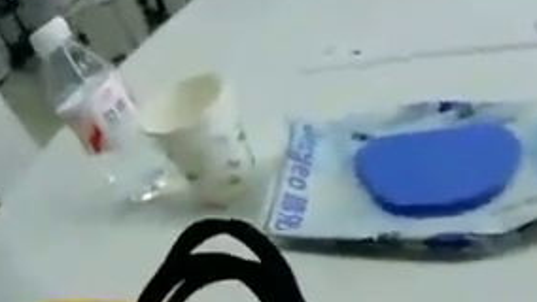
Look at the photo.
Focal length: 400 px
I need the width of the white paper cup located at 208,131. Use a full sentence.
The width across the white paper cup located at 208,131 works out to 2.2 inches.

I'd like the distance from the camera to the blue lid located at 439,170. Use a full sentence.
In camera coordinates, the blue lid located at 439,170 has a depth of 9.1 inches.

